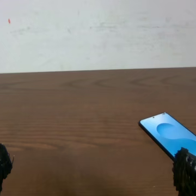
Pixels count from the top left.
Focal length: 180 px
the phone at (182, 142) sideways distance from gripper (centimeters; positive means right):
16.3
